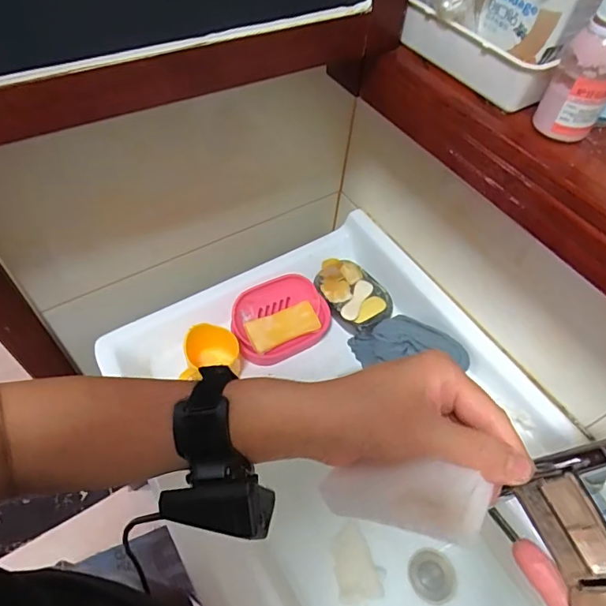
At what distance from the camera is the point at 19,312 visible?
0.642 m

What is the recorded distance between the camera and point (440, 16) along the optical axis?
1.345 ft

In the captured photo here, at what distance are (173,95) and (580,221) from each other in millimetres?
339

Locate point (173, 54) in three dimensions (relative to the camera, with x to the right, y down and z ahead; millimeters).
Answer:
(-103, -197, 359)

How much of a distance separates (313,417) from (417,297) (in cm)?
53.4

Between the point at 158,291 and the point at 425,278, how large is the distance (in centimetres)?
44.5

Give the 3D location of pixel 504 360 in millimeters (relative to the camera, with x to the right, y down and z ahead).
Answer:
(284, 80, 677)

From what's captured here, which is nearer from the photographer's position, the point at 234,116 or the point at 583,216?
the point at 583,216

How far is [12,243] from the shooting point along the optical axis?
1.880 ft

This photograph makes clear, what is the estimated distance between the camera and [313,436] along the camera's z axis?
11.09 inches

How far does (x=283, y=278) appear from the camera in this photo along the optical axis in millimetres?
748

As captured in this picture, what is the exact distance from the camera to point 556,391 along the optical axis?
62.9 cm

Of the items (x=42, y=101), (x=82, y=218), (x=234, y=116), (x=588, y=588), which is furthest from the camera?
(x=234, y=116)

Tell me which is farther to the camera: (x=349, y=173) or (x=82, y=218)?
(x=349, y=173)

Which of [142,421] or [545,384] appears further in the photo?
[545,384]

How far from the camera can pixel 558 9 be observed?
0.349m

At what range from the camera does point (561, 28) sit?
1.162 ft

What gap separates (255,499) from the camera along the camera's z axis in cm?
28.7

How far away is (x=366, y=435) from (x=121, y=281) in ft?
1.869

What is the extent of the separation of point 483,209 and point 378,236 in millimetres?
218

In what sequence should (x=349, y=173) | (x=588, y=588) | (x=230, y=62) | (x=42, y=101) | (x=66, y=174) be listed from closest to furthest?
(x=588, y=588), (x=42, y=101), (x=230, y=62), (x=66, y=174), (x=349, y=173)

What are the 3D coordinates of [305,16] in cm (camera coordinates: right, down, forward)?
(0.2, -24.3, 38.7)

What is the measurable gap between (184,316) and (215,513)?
46.0cm
